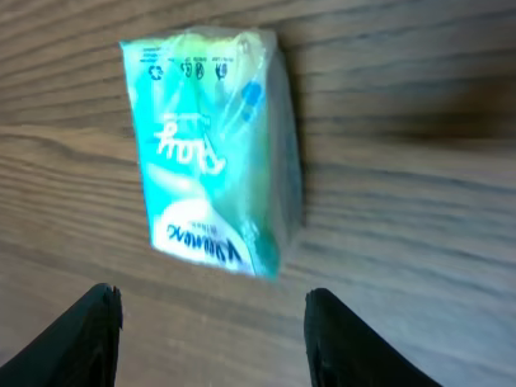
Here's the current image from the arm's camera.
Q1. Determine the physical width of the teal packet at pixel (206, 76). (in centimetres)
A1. about 5.0 cm

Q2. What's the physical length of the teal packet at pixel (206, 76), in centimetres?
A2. about 7.2 cm

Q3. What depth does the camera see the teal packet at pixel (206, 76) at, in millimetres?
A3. about 110 mm

